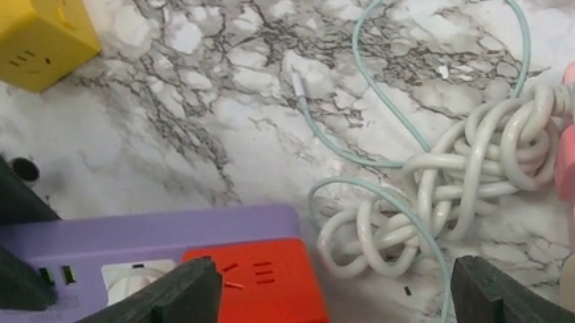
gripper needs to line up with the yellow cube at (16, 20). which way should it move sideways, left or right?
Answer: left
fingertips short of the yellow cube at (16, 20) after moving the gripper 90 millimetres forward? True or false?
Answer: true
